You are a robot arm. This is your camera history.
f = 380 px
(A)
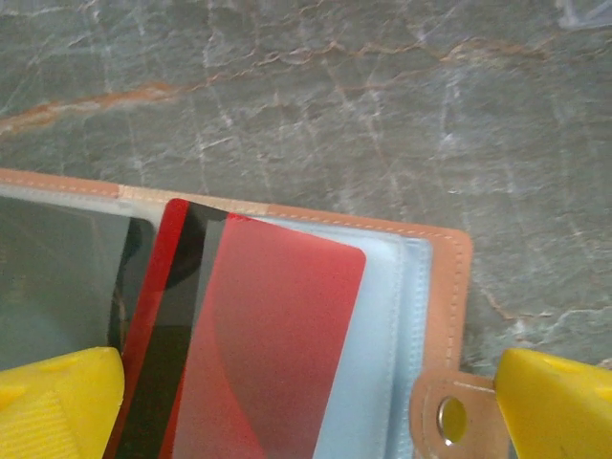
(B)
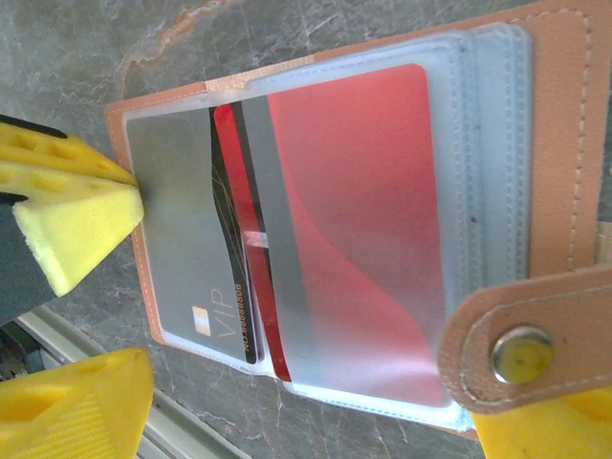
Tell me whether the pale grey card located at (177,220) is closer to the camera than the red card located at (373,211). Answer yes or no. No.
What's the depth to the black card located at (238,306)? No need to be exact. 0.13 m.
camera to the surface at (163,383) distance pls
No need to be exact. 0.20 m.
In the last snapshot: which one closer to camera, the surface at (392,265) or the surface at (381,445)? The surface at (392,265).
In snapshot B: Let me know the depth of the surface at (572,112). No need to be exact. 0.07 m.
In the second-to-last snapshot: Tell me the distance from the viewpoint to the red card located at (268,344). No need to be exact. 0.09 m.
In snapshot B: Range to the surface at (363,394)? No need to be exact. 0.11 m.
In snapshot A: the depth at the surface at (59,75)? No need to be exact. 0.11 m.
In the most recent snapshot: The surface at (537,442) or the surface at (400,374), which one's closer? The surface at (537,442).
